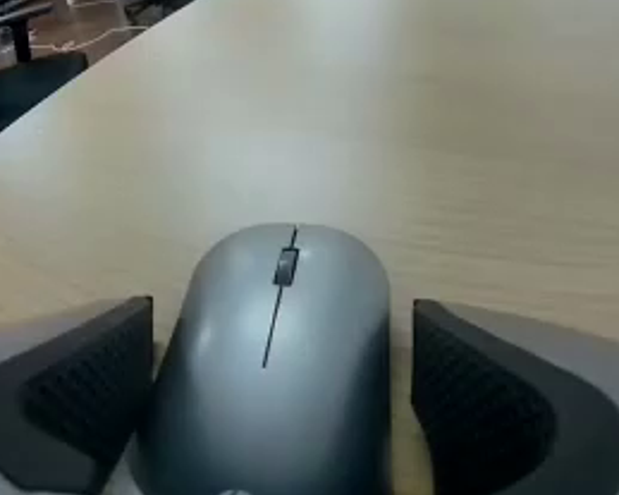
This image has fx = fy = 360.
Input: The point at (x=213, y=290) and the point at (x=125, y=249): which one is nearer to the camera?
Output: point at (x=213, y=290)
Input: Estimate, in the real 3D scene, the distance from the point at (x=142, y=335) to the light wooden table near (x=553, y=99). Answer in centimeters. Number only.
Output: 25.4
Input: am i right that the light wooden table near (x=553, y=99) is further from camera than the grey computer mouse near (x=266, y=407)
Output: Yes
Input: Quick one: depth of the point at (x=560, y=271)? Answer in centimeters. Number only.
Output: 12.9
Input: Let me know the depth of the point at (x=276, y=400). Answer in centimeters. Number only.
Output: 8.1
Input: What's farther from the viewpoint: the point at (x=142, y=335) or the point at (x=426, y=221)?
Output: point at (x=426, y=221)
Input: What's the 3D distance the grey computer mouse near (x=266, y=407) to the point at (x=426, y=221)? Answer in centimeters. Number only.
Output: 9.9
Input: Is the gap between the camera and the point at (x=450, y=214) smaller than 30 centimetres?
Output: Yes
